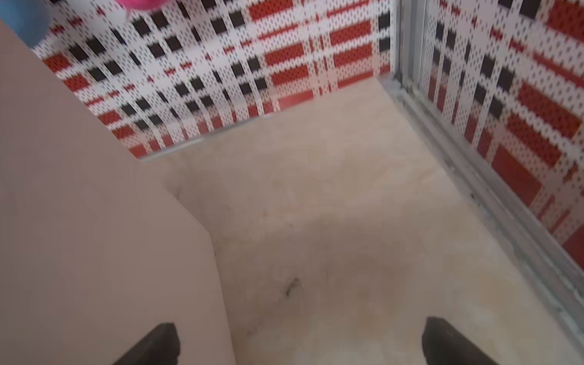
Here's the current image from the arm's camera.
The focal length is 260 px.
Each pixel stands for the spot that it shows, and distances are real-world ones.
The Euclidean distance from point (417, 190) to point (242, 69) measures 35.5 cm.
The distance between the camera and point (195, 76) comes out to 47.5 cm.
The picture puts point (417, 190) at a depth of 30.8 cm.
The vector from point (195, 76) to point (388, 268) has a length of 43.3 cm.
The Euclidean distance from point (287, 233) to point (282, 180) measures 9.0 cm.
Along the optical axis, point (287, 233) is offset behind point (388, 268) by 6.1 cm.
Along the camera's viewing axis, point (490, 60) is 31.2 cm out.
